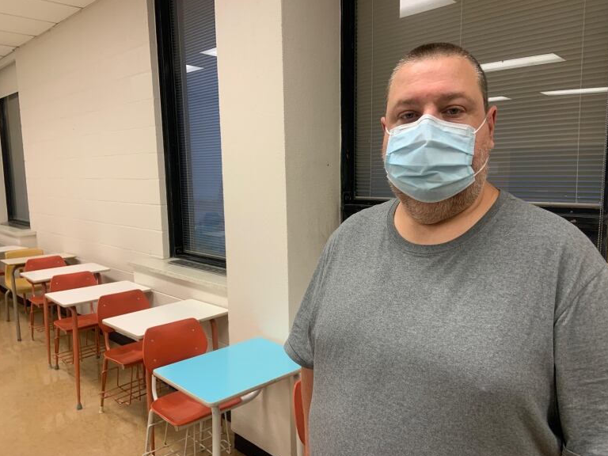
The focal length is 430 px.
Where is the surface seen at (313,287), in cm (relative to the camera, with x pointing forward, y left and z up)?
(111, -3, -15)

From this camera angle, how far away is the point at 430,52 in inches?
34.2

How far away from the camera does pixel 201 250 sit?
3438 millimetres

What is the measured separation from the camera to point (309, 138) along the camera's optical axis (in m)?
2.18

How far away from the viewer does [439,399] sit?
762 mm

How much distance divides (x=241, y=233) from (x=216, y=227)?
38.9 inches

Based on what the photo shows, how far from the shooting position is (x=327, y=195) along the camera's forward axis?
2.32 m

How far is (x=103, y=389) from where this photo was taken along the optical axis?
9.60 ft

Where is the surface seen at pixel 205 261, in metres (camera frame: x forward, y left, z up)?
(3.35, 0.76, -0.26)

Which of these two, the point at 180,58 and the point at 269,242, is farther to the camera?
the point at 180,58

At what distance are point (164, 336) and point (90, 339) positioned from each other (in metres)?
2.49

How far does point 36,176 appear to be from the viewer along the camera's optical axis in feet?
17.5

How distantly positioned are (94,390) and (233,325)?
1.55 meters

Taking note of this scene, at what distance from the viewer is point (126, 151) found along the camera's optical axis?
3.68 meters

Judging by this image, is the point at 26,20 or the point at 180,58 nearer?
the point at 180,58

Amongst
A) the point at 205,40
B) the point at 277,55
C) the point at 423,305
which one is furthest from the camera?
the point at 205,40

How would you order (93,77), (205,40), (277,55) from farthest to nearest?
(93,77) → (205,40) → (277,55)

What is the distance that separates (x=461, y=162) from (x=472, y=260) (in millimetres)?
210

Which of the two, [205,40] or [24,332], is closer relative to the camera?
[205,40]

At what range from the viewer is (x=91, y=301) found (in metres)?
3.13

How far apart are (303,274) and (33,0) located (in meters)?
3.54

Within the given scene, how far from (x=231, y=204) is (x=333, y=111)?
0.75m

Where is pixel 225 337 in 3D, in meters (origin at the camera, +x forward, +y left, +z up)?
(2.90, 0.53, -0.73)
